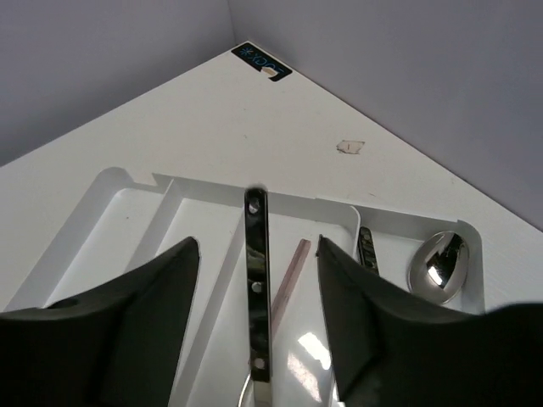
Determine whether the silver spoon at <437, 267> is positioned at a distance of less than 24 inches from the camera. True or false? true
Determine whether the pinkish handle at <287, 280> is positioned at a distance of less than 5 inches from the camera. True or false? false
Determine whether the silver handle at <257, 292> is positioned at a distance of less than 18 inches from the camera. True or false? true
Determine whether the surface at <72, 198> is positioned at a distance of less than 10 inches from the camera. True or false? false
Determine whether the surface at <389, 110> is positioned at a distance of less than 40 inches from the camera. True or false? true
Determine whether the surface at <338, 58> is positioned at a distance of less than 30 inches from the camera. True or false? true
